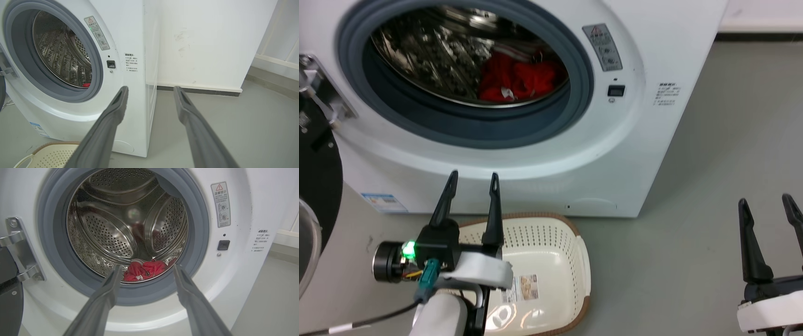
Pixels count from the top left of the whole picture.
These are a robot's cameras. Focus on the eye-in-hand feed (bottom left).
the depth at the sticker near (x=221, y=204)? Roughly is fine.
9 inches
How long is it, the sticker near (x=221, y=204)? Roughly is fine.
3 inches
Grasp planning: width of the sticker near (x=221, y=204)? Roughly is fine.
1 inch
